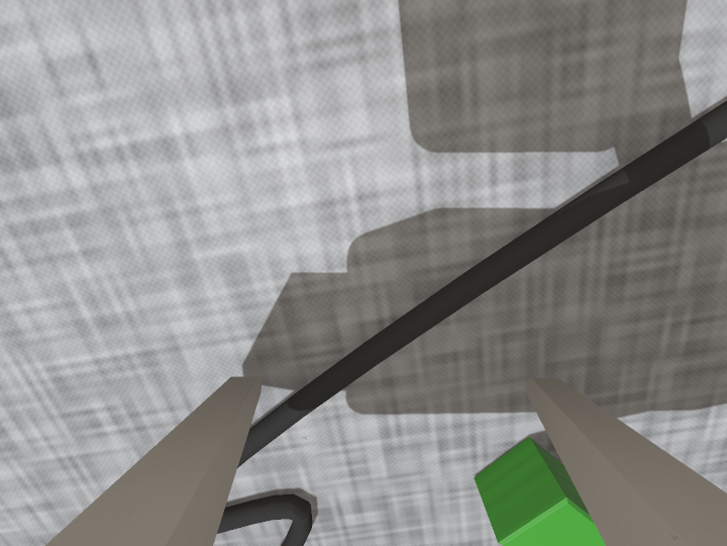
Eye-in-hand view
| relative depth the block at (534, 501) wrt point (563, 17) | 0.02m |
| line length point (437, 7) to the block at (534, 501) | 0.12m |
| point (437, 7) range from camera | 0.06m |
